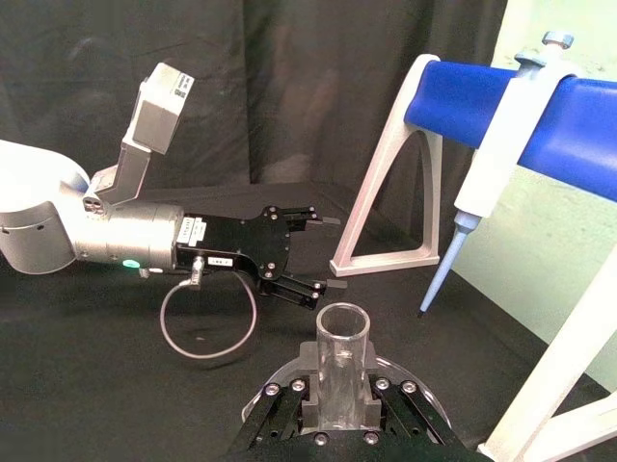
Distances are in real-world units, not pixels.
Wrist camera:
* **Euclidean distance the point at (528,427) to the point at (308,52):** 26 inches
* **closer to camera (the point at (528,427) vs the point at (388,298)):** the point at (528,427)
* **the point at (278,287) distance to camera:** 13 inches
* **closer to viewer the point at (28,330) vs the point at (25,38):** the point at (28,330)
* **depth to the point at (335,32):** 27 inches
